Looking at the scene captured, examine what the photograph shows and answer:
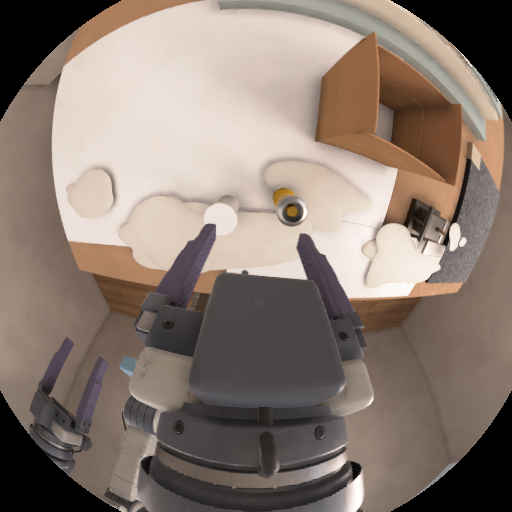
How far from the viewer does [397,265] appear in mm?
408

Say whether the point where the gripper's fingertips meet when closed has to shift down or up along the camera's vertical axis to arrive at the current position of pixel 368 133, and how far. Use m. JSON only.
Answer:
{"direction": "up", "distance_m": 0.112}

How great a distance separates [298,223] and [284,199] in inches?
1.70

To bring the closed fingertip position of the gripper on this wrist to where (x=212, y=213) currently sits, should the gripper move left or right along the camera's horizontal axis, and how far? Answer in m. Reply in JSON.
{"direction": "left", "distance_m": 0.071}

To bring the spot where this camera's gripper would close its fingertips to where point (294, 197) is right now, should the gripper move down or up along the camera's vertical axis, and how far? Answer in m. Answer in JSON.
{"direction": "up", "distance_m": 0.065}

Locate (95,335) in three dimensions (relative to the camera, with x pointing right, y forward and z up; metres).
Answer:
(-2.088, 1.405, -1.034)

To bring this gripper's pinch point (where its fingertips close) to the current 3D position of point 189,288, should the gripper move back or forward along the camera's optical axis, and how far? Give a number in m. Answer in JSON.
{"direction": "back", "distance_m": 0.070}

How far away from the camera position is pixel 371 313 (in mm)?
1765

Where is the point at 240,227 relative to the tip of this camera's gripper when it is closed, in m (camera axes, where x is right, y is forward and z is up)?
(-0.033, 0.188, 0.039)

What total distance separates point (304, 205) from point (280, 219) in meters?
0.042

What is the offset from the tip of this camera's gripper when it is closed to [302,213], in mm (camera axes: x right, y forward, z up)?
(69, 84, 45)

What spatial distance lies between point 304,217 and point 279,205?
0.043 m

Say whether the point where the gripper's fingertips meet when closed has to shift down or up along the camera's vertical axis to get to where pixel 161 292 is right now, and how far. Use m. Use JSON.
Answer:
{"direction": "down", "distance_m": 0.038}

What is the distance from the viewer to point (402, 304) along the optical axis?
1728 millimetres

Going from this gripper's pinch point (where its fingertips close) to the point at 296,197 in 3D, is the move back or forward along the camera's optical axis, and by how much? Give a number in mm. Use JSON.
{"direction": "forward", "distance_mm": 70}

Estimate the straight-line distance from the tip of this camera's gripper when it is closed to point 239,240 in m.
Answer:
0.208

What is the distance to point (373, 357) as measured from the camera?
163.0cm

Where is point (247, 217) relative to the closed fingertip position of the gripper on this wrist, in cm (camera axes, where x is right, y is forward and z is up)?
(-1.9, 17.8, 5.8)

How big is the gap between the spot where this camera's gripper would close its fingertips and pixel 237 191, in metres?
0.197

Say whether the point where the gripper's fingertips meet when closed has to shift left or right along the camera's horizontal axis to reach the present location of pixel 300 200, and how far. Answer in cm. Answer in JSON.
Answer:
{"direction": "right", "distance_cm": 6.3}
